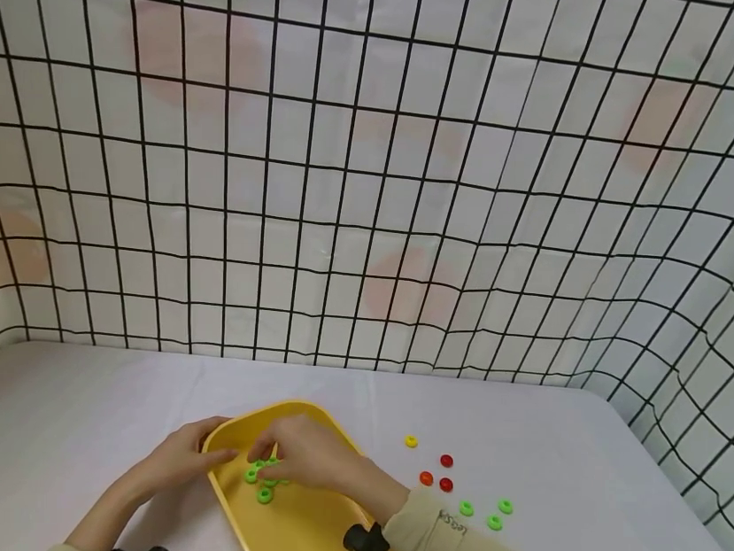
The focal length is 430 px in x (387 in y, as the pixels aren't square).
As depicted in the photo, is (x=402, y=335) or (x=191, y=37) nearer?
(x=191, y=37)

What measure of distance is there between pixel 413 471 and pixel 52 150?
2.140ft

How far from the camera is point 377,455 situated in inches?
22.73

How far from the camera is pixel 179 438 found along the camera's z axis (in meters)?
0.45

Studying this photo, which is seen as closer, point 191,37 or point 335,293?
point 191,37

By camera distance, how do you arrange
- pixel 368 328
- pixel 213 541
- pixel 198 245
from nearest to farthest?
pixel 213 541 < pixel 198 245 < pixel 368 328

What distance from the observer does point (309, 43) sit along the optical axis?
1.593 feet

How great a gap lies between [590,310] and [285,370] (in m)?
0.51

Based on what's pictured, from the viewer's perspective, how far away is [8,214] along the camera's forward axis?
559 millimetres

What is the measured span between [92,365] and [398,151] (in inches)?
22.83

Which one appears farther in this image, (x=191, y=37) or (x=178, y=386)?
(x=178, y=386)

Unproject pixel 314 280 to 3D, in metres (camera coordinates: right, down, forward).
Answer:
(-0.080, 0.009, 0.645)

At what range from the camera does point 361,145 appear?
0.55 m

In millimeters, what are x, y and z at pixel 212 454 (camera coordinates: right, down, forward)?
(-166, 215, 451)

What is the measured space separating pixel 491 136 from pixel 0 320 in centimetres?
76.7

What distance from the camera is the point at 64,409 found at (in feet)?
1.84

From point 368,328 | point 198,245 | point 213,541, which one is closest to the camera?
point 213,541

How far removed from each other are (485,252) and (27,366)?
2.316 feet

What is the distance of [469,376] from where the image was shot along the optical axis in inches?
29.81

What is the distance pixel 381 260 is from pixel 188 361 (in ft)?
1.18

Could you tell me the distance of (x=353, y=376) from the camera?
715 mm

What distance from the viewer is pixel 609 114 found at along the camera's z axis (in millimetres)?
551

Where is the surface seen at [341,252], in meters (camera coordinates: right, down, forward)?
(-0.038, -0.038, 0.626)
